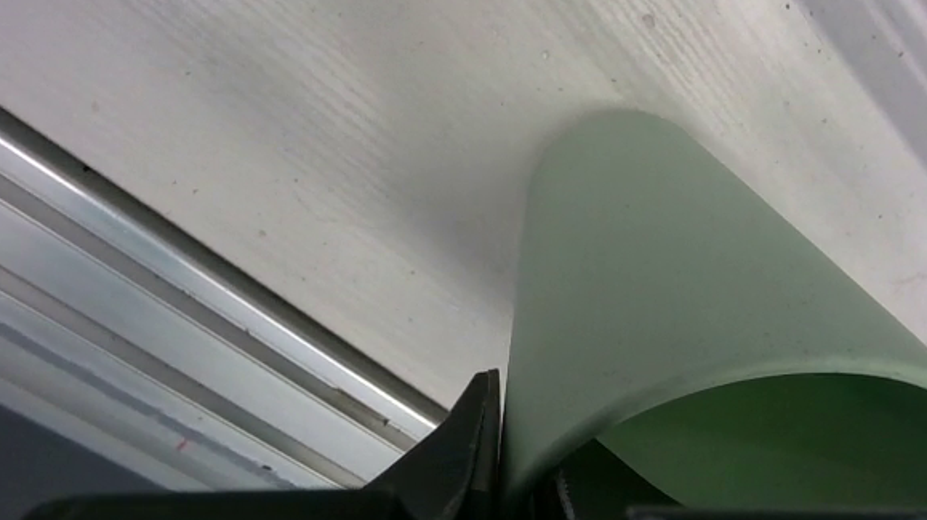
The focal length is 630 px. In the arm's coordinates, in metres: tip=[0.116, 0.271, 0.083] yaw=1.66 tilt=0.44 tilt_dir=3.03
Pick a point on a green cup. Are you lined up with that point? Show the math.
Green cup: pixel (687, 336)
Where the gripper would land: (514, 370)
Gap right in the picture ≈ 0.020 m
Gap up in the picture ≈ 0.037 m
Picture right, in the arm's axes = (cos(yaw), sin(yaw)) = (cos(1.66), sin(1.66)) = (-0.089, 0.996)
Picture up, in the arm's axes = (-sin(yaw), cos(yaw)) = (-0.996, -0.089)
Move = gap right × picture right + gap up × picture up = 0.020 × (-0.089, 0.996) + 0.037 × (-0.996, -0.089) = (-0.039, 0.017) m
Target = tip + move = (0.116, 0.271) + (-0.039, 0.017) = (0.077, 0.288) m
Length of the move = √((-0.039)² + 0.017²) = 0.043 m
Lined up (within 0.02 m)? 0.043 ≥ 0.02, so no
